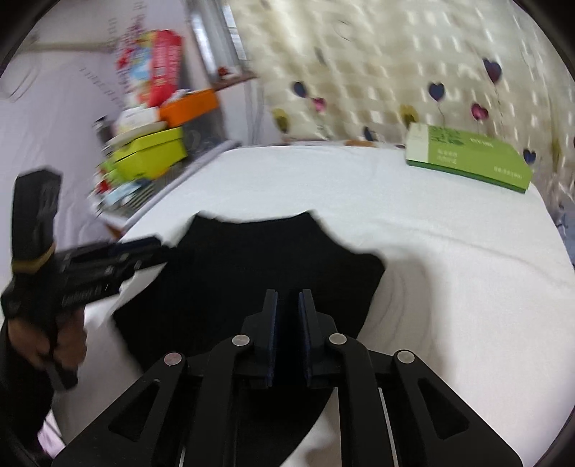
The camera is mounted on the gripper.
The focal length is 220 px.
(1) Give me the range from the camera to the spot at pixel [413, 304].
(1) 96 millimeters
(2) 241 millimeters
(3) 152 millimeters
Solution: 3
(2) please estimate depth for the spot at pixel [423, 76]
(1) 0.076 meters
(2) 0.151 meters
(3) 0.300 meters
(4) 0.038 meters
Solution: 3
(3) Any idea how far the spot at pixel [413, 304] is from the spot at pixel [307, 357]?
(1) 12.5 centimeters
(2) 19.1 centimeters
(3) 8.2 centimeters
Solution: 1
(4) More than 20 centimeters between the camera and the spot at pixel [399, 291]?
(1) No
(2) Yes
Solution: 1
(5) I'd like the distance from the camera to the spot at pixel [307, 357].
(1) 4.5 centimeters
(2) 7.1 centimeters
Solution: 2
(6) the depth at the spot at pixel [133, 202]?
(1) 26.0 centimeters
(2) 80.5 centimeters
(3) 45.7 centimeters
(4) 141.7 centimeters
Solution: 3
